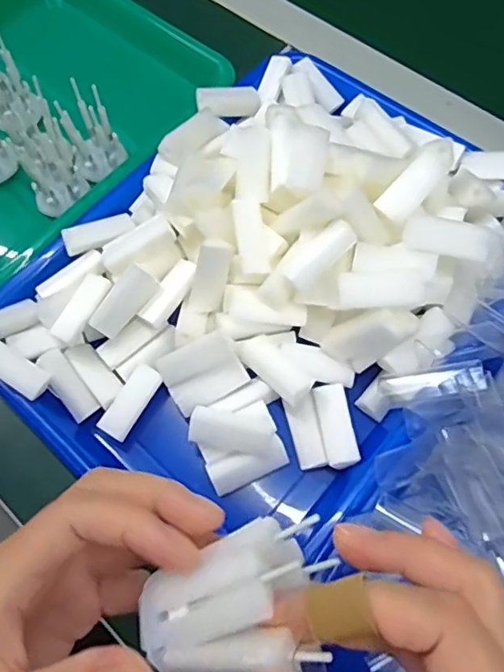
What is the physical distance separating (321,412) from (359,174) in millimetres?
142

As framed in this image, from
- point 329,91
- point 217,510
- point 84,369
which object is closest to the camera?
point 217,510

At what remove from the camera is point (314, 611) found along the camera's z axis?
18.1 cm

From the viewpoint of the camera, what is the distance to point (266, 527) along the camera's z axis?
0.716 feet

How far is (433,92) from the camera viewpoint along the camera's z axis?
2.100 ft

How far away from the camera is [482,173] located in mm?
373

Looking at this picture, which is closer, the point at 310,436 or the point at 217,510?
the point at 217,510

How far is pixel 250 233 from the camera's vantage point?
338 millimetres

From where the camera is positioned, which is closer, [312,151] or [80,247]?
[312,151]

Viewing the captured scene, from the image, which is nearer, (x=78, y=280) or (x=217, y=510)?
(x=217, y=510)

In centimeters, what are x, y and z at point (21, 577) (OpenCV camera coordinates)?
(-8.3, 8.6, 20.6)

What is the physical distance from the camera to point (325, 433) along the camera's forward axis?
32.9 cm

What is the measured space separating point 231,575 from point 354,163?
0.237 meters

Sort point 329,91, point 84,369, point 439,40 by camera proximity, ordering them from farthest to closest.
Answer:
point 439,40
point 329,91
point 84,369

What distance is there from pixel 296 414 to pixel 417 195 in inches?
5.89

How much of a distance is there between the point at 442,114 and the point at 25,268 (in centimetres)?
49.4

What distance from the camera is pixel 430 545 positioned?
0.706 ft

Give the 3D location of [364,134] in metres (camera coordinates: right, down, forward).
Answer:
(0.074, -0.133, 0.366)

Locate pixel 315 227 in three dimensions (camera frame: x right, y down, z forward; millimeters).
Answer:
(37, -64, 329)

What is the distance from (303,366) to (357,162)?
12.7 cm

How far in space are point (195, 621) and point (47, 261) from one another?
0.245m

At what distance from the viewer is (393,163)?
33.5 cm

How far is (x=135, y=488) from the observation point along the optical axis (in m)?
0.230
